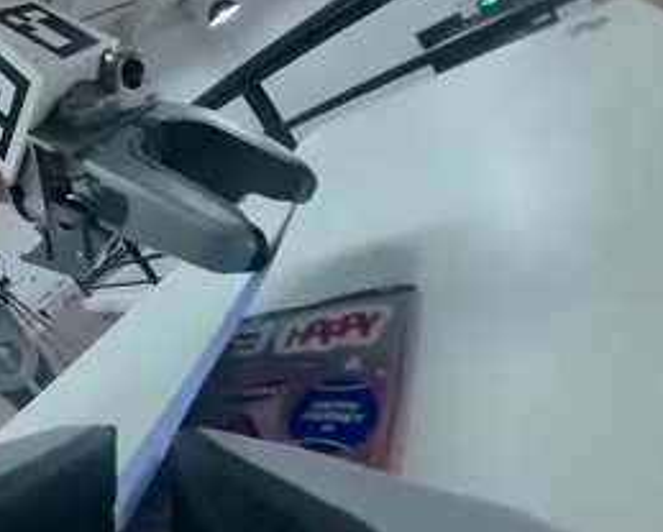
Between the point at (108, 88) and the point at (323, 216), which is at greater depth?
the point at (323, 216)
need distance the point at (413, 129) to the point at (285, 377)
15.5 inches
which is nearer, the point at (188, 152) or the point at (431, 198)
the point at (188, 152)
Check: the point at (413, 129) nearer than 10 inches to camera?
no
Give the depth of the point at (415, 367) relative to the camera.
8.1 inches
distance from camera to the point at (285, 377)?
8.8 inches
